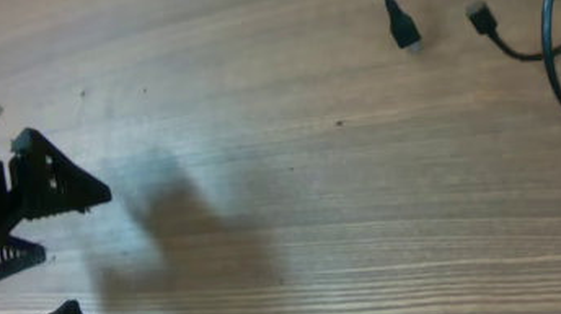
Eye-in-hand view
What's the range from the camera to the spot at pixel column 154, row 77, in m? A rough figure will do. 0.56 m
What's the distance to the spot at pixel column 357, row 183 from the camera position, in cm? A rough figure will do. 42 cm
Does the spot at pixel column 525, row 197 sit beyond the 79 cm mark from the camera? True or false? False
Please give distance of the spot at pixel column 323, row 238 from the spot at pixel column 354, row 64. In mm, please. 156 mm
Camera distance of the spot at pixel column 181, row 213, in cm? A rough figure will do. 49 cm
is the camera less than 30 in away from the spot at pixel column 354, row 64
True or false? True
